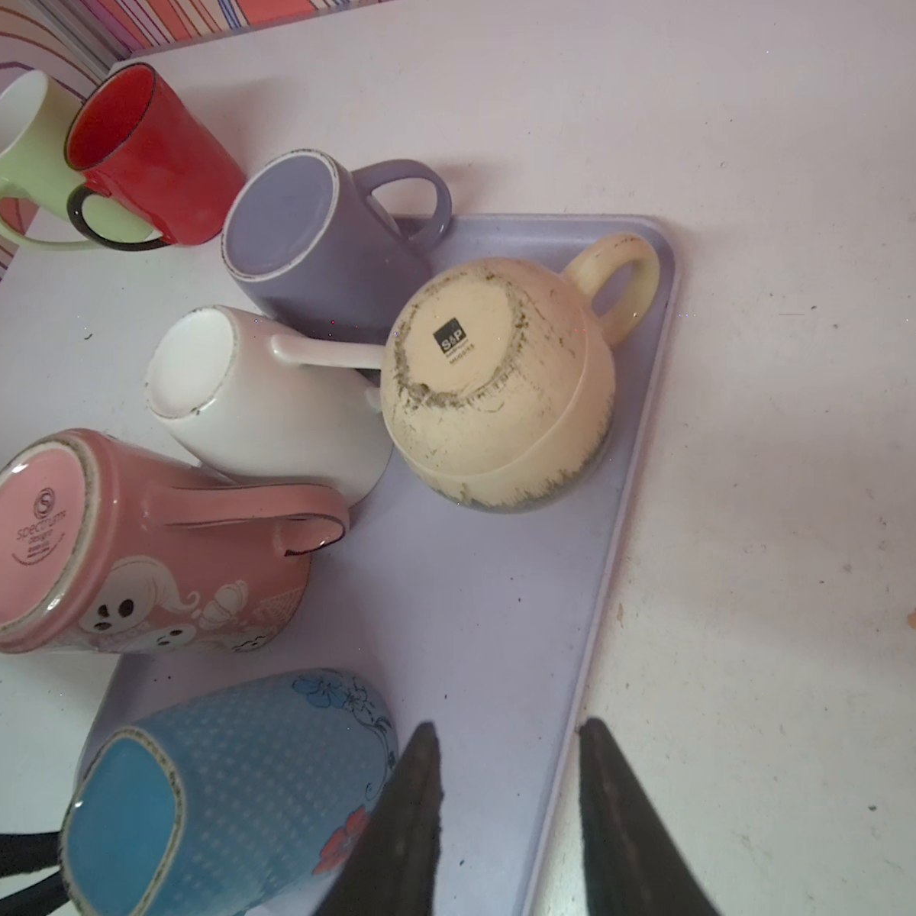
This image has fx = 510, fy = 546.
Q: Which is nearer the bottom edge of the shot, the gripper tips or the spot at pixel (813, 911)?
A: The spot at pixel (813, 911)
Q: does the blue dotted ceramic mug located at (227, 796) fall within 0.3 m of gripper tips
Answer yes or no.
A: Yes
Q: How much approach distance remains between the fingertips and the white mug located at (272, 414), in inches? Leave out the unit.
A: 6
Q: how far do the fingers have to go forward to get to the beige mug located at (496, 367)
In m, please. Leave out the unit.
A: 0.11
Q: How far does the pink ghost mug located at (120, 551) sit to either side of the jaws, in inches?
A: left: 6
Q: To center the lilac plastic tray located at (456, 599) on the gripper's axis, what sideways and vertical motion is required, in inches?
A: left: 1 / down: 3
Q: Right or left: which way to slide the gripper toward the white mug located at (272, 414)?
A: left
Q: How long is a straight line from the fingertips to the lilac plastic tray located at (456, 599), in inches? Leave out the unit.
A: 6
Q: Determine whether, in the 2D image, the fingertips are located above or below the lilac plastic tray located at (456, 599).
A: Below
